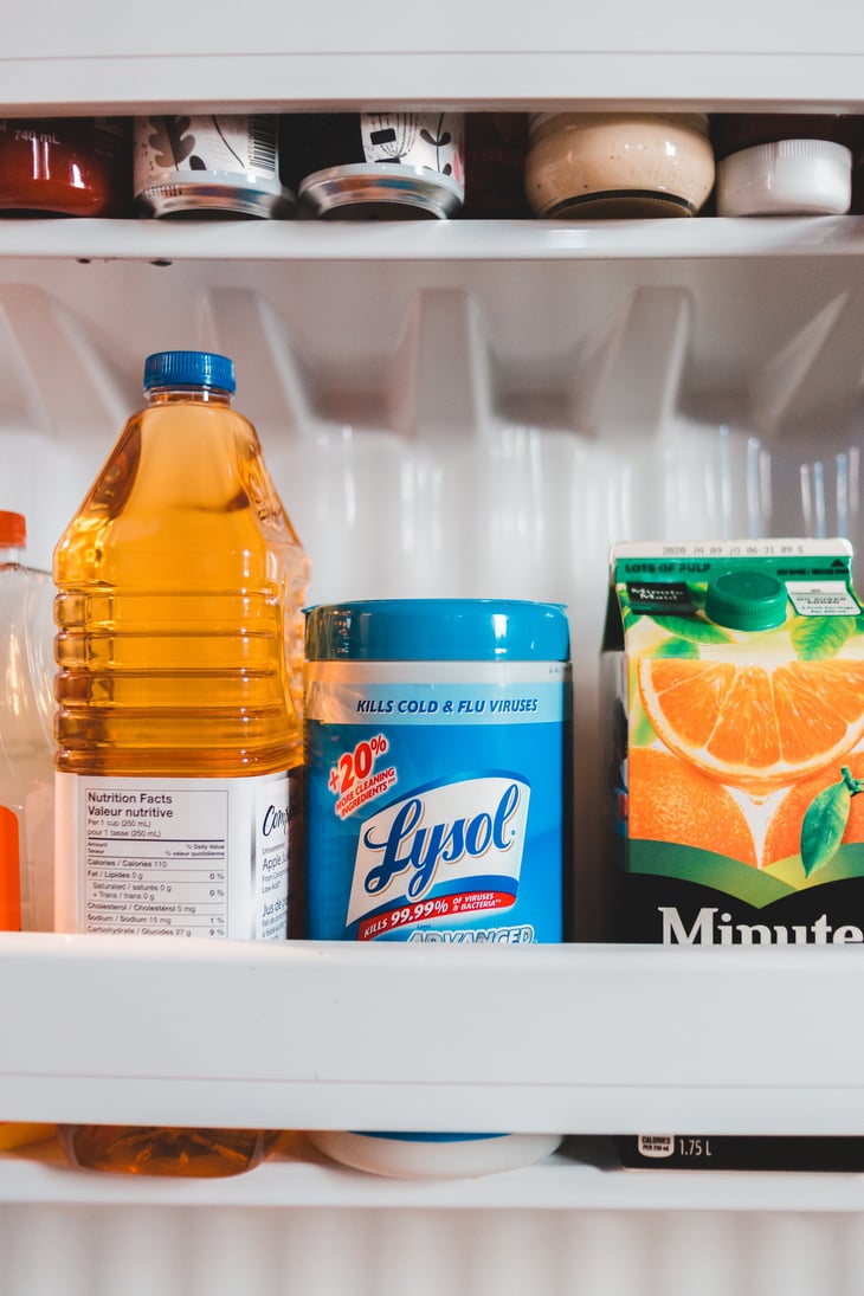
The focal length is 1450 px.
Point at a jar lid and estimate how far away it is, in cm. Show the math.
Position in the image: (438, 630)
Opposite edges: (305, 630), (567, 630)
Span in the image = 567 - 305 = 262 px
True span ≈ 9.9 cm
Distance = focal length * true span / span in the image = 1450 * 9.9 / 262 = 54.8 cm
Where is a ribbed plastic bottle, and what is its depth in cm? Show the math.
Position in the image: (178, 708)
Opposite edges: (165, 1168), (191, 352)
Span in the image = sqrt((191 - 165)^2 + (1168 - 352)^2) = 816 px
True span ≈ 32.4 cm
Distance = focal length * true span / span in the image = 1450 * 32.4 / 816 = 57.6 cm
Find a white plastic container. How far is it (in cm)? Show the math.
Position in the image: (786, 180)
Opposite edges: (716, 186), (851, 174)
Span in the image = sqrt((851 - 716)^2 + (186 - 174)^2) = 136 px
True span ≈ 5.3 cm
Distance = focal length * true span / span in the image = 1450 * 5.3 / 136 = 56.5 cm
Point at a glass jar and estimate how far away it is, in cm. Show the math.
Position in the image: (618, 165)
Opposite edges: (524, 166), (713, 162)
Span in the image = sqrt((713 - 524)^2 + (166 - 162)^2) = 189 px
True span ≈ 7.3 cm
Distance = focal length * true span / span in the image = 1450 * 7.3 / 189 = 56.0 cm
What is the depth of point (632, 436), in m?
0.707
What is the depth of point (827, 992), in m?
0.499
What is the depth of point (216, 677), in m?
0.572
